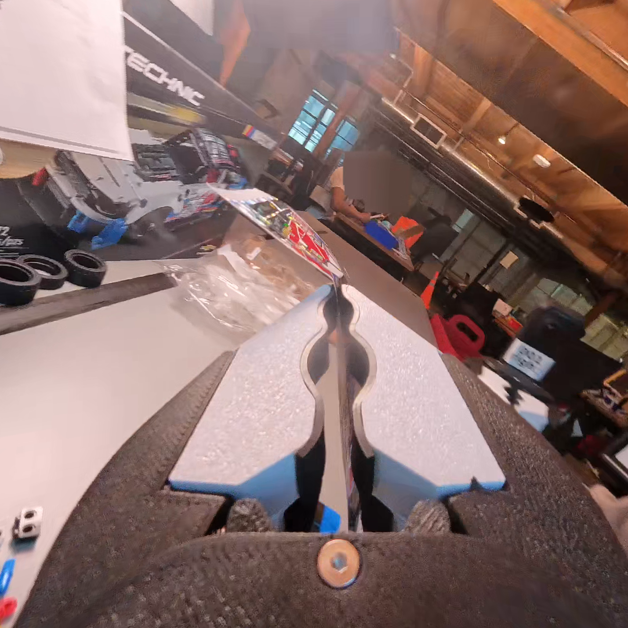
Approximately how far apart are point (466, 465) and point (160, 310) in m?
0.462

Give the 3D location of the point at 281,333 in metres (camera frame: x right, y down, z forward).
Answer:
(-0.009, 0.006, 0.105)

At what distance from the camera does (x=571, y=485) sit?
0.060 meters

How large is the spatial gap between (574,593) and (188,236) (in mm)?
618

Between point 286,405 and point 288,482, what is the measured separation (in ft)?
0.055

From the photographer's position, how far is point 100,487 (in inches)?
2.59

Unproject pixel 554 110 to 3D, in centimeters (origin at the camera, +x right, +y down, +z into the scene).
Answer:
(239.8, -200.7, 337.7)

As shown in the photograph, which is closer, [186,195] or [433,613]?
[433,613]

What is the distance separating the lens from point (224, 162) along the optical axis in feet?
1.776

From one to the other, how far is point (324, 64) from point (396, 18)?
3.901 metres

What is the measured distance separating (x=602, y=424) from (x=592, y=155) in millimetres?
2685

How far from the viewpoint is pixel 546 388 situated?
1.131 metres

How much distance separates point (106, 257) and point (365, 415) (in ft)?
1.653

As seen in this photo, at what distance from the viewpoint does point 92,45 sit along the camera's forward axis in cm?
26.7

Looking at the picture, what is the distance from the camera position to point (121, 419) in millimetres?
309

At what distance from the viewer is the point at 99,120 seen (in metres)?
0.282

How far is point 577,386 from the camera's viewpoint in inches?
41.36

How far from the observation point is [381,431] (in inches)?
2.86

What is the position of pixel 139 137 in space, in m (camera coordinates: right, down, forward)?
(-0.185, -0.188, 0.403)
